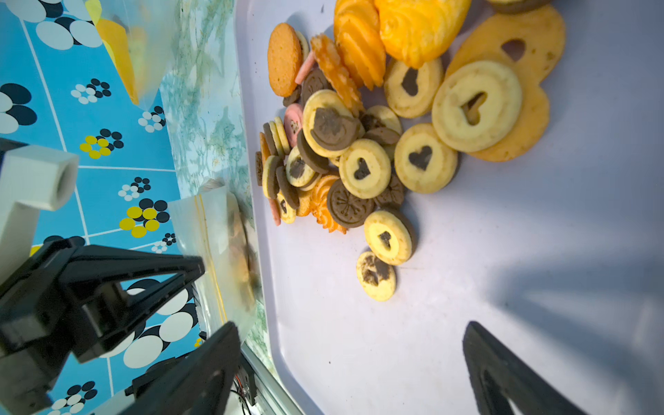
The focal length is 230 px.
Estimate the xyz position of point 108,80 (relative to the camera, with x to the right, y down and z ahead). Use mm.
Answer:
(-529, -255, 516)

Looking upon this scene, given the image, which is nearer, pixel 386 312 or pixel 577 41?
pixel 577 41

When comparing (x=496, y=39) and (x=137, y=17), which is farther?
(x=137, y=17)

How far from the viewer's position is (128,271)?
174 millimetres

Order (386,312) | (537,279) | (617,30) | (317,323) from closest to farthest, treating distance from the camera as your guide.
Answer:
(617,30) → (537,279) → (386,312) → (317,323)

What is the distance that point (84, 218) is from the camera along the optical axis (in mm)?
515

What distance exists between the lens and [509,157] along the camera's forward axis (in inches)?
3.38

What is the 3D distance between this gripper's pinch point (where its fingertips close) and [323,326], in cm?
12.4

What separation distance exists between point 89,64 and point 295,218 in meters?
0.65

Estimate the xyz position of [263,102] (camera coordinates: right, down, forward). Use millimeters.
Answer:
(-75, -86, 212)

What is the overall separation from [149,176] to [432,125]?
719mm

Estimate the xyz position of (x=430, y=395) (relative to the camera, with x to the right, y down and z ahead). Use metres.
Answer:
(0.051, 0.108, 0.139)

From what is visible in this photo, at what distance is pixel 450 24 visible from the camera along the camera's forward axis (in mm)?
80

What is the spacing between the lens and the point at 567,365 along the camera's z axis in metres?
0.09

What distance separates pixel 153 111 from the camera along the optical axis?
573mm

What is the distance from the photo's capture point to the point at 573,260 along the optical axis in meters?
0.09

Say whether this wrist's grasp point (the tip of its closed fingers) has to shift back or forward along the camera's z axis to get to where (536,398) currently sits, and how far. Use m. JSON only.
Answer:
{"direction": "back", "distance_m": 0.038}

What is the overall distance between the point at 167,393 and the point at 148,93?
42.7cm

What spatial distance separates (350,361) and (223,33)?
12.99 inches

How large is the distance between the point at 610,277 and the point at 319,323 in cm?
19.0

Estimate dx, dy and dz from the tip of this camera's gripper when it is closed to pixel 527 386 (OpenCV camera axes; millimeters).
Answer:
(47, -6, -34)

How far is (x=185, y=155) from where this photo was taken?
0.46 meters

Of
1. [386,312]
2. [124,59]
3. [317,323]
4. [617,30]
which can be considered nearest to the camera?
[617,30]

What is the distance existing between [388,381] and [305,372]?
120 millimetres

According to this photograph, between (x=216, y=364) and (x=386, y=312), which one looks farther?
(x=386, y=312)

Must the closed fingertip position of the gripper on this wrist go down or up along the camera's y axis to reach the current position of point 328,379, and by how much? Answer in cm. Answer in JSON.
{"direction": "down", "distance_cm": 10.1}

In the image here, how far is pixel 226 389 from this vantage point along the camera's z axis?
3.68 inches
